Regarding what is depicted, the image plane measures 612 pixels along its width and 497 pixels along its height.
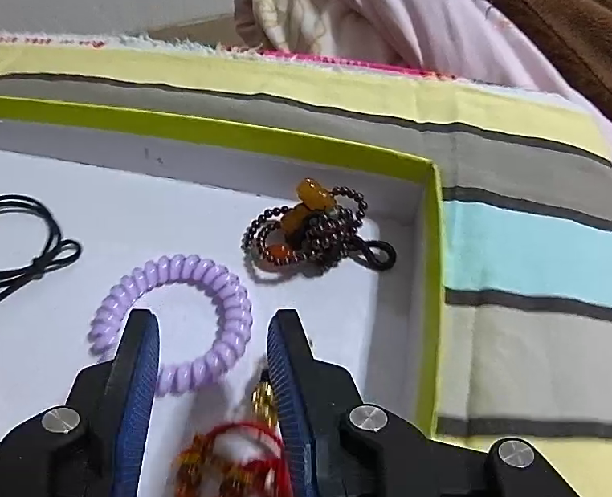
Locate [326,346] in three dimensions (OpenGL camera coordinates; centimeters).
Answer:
(0.8, -3.3, -16.7)

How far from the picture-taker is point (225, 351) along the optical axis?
157 millimetres

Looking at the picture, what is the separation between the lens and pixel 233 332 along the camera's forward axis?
0.161m

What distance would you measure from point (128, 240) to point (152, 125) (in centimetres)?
4.9

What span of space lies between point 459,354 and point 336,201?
0.071 meters

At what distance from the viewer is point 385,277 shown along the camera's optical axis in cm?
18.5

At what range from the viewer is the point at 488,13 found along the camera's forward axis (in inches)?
15.28

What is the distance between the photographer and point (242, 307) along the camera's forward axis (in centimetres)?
16.7

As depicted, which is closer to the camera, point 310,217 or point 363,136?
point 310,217

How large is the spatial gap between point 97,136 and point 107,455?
165 mm

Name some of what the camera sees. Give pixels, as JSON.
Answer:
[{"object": "purple spiral hair tie", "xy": [173, 322]}]

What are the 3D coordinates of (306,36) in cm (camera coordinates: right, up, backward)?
(0.6, 21.2, -46.7)

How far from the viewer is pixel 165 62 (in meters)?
0.267

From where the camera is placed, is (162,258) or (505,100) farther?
(505,100)

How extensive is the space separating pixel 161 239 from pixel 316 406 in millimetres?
120

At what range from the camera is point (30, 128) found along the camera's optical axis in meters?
0.202

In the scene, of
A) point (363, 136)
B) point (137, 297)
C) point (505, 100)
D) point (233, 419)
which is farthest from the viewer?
point (505, 100)

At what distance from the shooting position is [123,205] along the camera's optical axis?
198 mm
